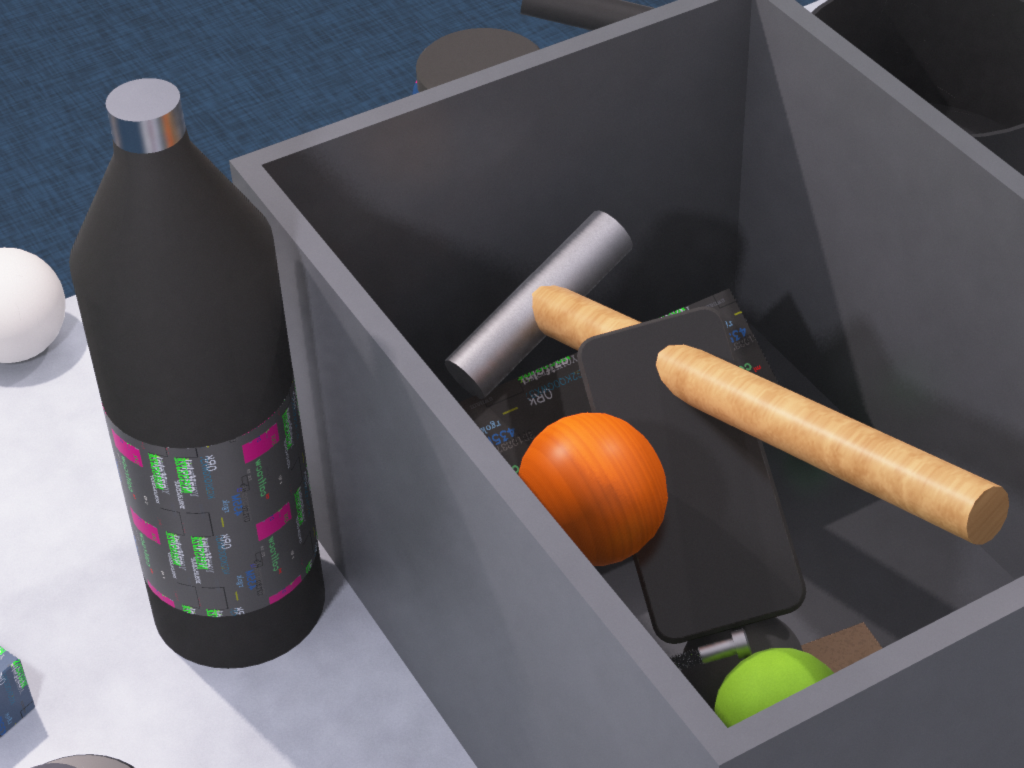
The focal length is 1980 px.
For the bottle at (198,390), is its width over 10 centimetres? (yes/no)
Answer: No.
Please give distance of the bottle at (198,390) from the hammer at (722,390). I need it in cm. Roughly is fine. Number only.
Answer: 23
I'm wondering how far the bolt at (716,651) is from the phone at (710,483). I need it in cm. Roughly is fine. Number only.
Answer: 8
